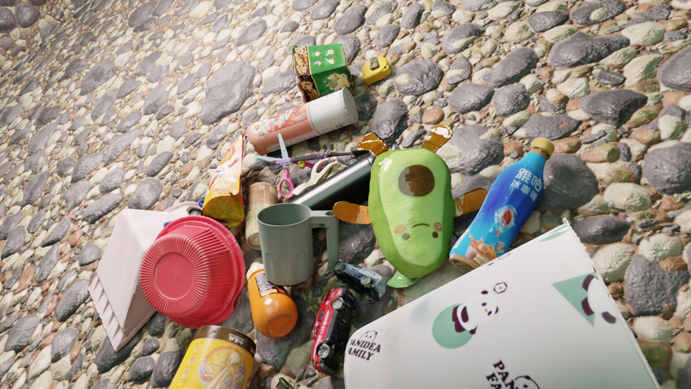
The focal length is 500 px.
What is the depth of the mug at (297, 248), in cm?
76.1
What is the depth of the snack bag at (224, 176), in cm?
93.5
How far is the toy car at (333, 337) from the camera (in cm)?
69.5
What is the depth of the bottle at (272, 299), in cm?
78.1
